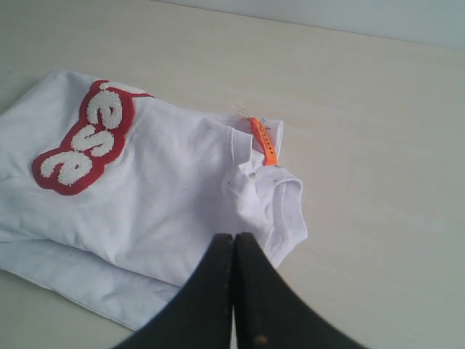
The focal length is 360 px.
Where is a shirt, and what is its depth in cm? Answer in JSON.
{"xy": [174, 196], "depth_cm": 32.3}
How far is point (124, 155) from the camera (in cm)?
34.8
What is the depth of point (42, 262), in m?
0.300
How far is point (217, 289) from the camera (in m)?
0.082
